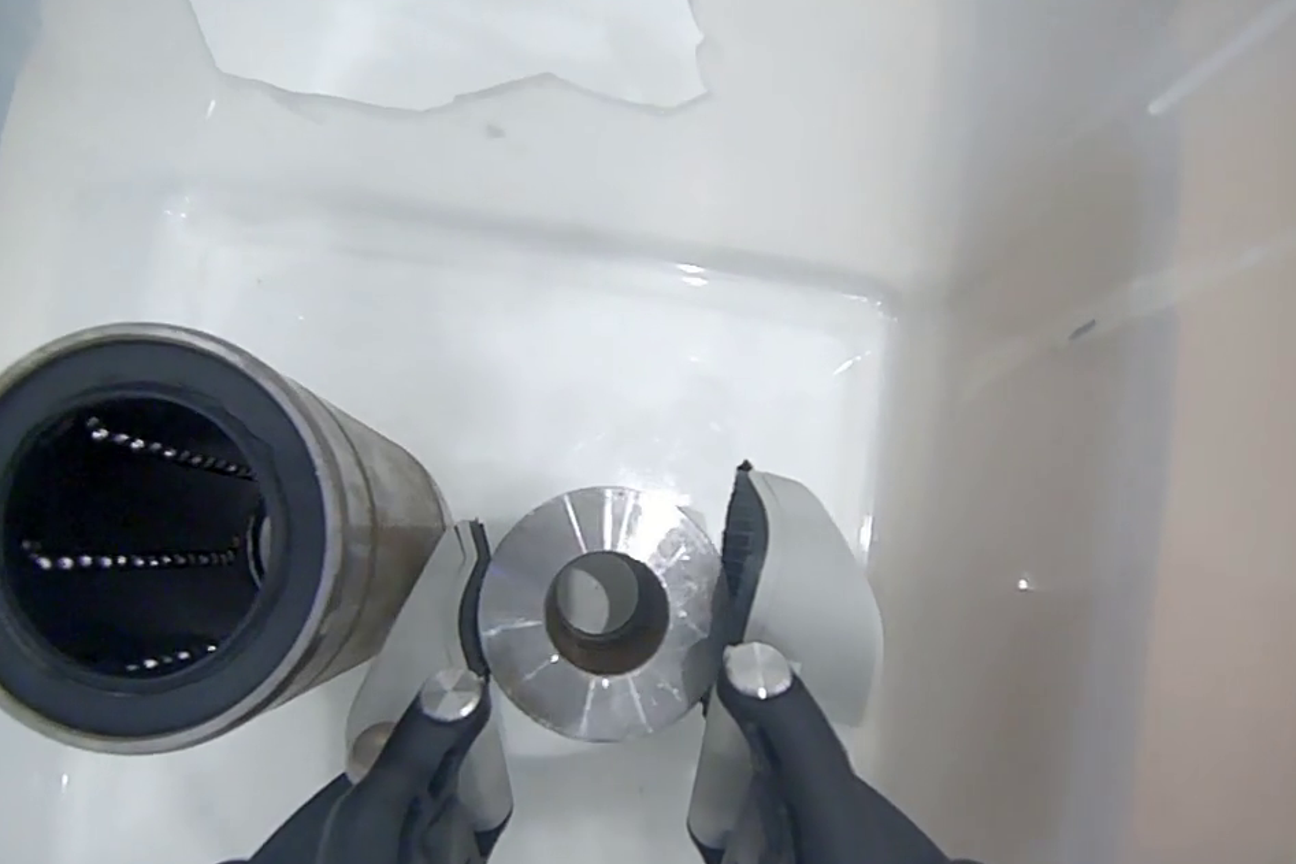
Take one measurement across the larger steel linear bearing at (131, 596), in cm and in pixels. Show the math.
Real size ≈ 5.0 cm
Endpoints: (47, 734), (271, 369)
Apparent size = sqrt((271 - 47)^2 + (734 - 369)^2) = 428 px
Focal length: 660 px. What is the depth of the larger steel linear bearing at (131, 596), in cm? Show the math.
Distance = focal length * real size / apparent size = 660 * 5.0 / 428 = 7.7 cm
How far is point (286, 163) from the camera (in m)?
0.13
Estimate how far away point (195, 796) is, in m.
0.14
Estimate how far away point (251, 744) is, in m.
0.14
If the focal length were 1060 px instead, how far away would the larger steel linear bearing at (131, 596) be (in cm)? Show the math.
Distance = focal length * real size / apparent size = 1060 * 5.0 / 428 = 12.4 cm
